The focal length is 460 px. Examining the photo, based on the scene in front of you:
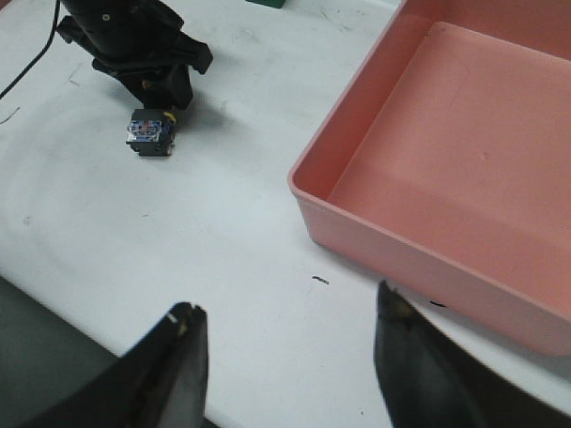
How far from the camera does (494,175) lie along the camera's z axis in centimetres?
42.6

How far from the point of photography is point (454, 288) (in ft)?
1.08

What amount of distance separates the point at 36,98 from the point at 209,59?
0.23m

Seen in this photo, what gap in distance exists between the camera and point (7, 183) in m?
0.47

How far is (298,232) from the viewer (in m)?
0.42

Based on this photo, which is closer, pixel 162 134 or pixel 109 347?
pixel 109 347

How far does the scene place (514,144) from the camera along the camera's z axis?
0.44m

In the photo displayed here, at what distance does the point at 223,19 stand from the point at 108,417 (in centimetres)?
55.2

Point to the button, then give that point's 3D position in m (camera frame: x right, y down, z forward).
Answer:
[151,129], at (-0.131, -0.082, 0.451)

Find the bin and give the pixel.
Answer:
(357, 227)

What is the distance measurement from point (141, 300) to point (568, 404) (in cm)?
34.1

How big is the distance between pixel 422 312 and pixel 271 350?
12.6 centimetres

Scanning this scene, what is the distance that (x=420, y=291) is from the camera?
1.235 feet

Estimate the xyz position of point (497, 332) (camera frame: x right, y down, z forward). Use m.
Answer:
(0.165, 0.093, 0.368)

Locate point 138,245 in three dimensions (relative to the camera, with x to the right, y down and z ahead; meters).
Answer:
(-0.135, 0.029, 0.426)

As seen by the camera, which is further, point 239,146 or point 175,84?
point 239,146

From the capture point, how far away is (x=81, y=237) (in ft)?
1.42

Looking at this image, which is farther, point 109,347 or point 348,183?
point 348,183

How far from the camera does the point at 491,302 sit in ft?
1.03
